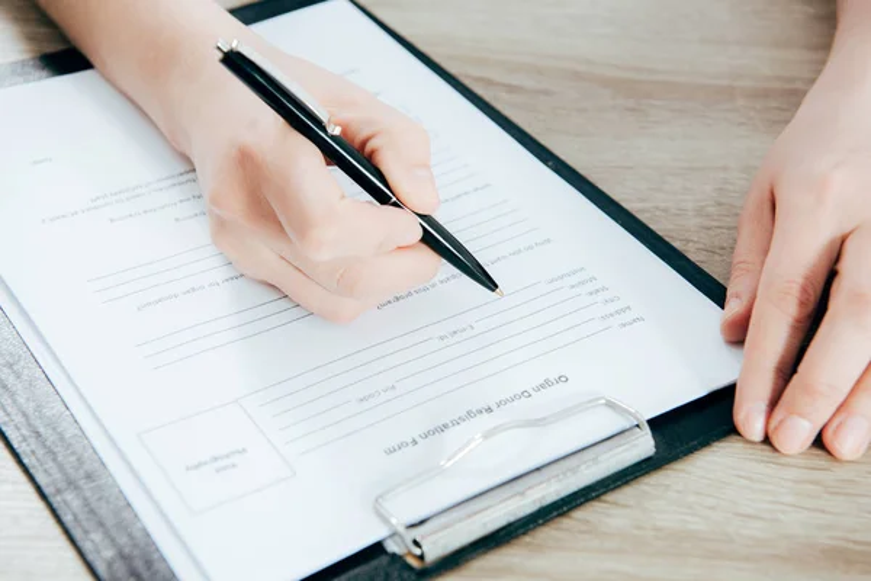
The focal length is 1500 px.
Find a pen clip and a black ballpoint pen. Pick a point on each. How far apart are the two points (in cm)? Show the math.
Pen clip: pixel (283, 83), depth ≈ 52.5 cm
Black ballpoint pen: pixel (340, 151), depth ≈ 54.3 cm
Offset in the image plane ≈ 2.9 cm
Depth offset = 54.3 − 52.5 = 1.8 cm
Total distance = √(offset in the image plane² + depth offset²) = √(2.9² + 1.8²) = 3.4 cm
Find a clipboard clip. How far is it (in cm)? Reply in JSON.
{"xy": [514, 490], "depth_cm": 51.0}
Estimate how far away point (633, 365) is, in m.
0.558
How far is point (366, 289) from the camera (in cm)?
55.8
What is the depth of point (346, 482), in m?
0.516
